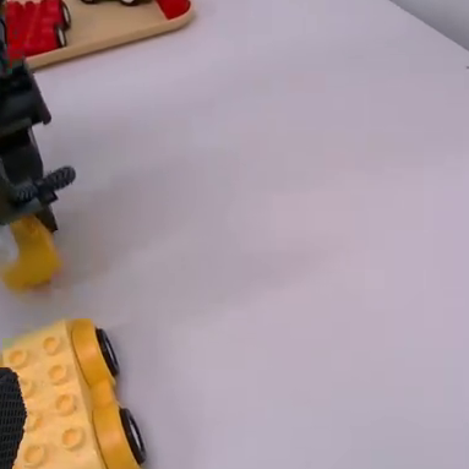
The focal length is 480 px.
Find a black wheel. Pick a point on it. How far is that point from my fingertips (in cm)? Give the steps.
Where the fingertips would meet: at (252, 392), depth ~ 9.5 cm
Black wheel: at (131, 430), depth ~ 22.1 cm
Ahead = object depth - fingertip depth = 22.1 - 9.5 = 12.6 cm
Right of the fingertips ~ -5.5 cm
Down from the fingertips ~ 6.4 cm
Total distance = sqrt(ahead**2 + right**2 + down**2) = sqrt(12.6**2 + (-5.5)**2 + 6.4**2) = 15.2 cm
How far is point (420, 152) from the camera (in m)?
0.37
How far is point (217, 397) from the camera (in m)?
0.25
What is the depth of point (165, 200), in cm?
34.7
